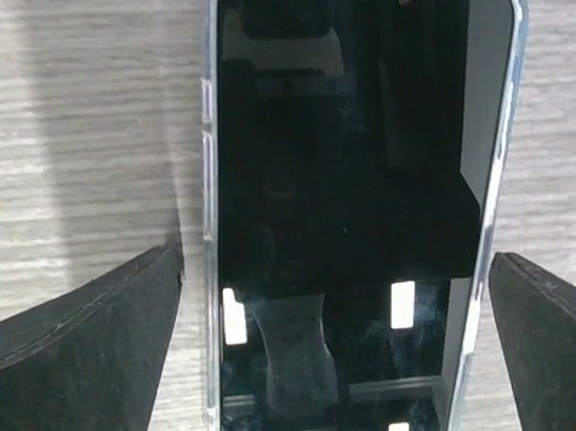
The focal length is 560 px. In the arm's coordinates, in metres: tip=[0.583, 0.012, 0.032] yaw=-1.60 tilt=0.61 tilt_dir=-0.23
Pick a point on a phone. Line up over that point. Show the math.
Phone: at (363, 67)
Going straight down, the gripper lands at: (331, 263)
Offset right in the image ≈ 0.007 m
Offset up in the image ≈ 0.051 m
Image right, in the arm's axes = (cos(yaw), sin(yaw)) = (cos(-1.60), sin(-1.60)) = (-0.029, -1.000)
Image up, in the arm's axes = (-sin(yaw), cos(yaw)) = (1.000, -0.029)
Move = offset right * image right + offset up * image up = 0.007 * (-0.029, -1.000) + 0.051 * (1.000, -0.029) = (0.051, -0.008) m
New position = tip + move = (0.583, 0.012) + (0.051, -0.008) = (0.634, 0.004) m
Length of the move = sqrt(0.051^2 + (-0.008)^2) = 0.052 m
Lined up already (within 0.02 m)? 0.052 >= 0.02, so no
